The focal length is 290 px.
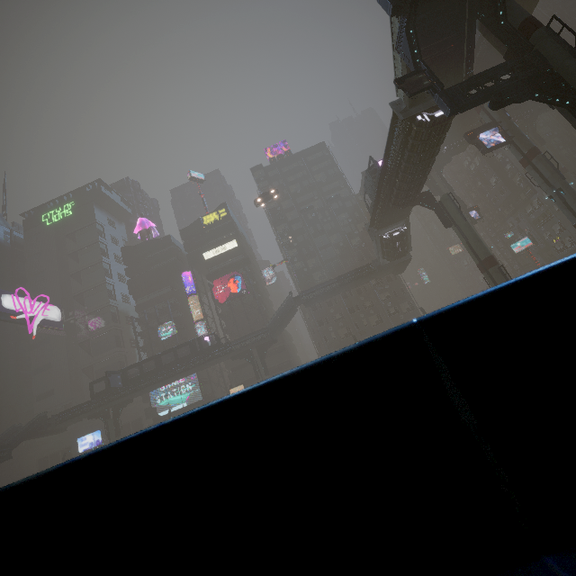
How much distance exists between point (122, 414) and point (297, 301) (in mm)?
44084

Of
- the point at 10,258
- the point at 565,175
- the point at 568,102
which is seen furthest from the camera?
the point at 10,258

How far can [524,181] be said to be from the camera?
55.8m

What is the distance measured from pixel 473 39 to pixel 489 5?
2.37 m

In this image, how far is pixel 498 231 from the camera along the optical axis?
6494 centimetres

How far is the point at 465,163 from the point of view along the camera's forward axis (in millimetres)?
69000

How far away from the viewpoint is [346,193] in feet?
199

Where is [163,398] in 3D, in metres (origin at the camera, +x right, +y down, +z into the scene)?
(-23.07, 20.41, 53.31)

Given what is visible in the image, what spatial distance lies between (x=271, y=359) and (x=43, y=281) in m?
62.7

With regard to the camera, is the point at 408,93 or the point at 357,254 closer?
the point at 408,93

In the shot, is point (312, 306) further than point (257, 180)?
No

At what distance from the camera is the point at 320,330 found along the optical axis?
169 feet

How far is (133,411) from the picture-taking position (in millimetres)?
61312

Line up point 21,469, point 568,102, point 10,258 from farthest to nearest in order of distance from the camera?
point 10,258, point 21,469, point 568,102

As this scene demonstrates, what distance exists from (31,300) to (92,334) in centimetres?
1364

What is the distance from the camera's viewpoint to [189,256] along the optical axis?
61594 millimetres

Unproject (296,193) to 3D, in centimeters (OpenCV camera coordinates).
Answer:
(186, -2065, 6262)

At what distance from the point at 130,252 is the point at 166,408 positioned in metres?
34.7

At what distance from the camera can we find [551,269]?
50cm

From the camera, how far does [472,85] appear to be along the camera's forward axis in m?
16.8

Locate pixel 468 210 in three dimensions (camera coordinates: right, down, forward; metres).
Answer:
(29.17, -12.59, 46.56)

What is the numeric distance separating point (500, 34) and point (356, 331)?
131ft

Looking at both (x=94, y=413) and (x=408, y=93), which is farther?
(x=94, y=413)
